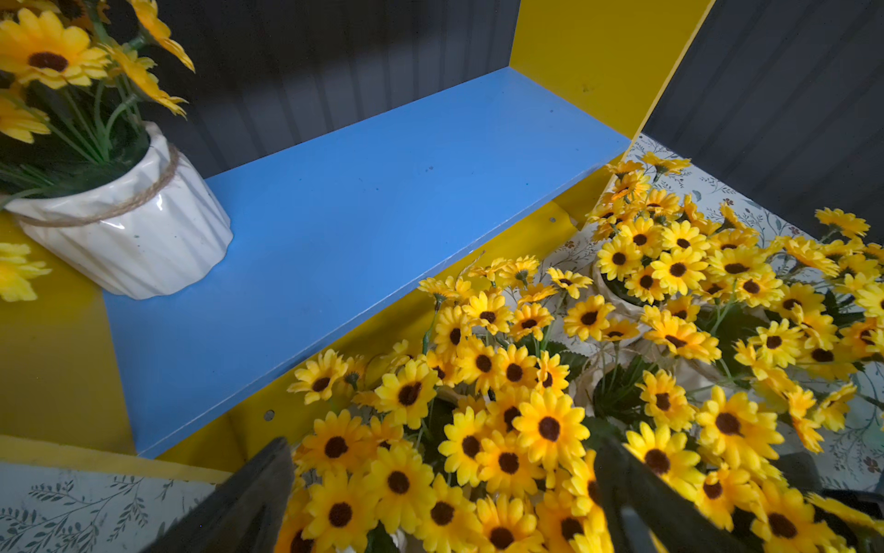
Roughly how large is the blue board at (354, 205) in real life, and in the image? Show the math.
True span ≈ 49.1 cm
Opposite edges: (117, 360), (539, 86)
Span in pixels = √((539 - 117)² + (360 - 86)²) = 503 px
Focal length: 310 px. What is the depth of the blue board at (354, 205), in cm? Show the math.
Distance = focal length · true span / span in pixels = 310 · 49.1 / 503 = 30.3 cm
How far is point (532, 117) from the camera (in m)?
0.373
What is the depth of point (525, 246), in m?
0.434
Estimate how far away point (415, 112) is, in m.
0.365
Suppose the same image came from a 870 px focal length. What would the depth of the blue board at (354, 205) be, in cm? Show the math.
Distance = focal length · true span / span in pixels = 870 · 49.1 / 503 = 84.9 cm
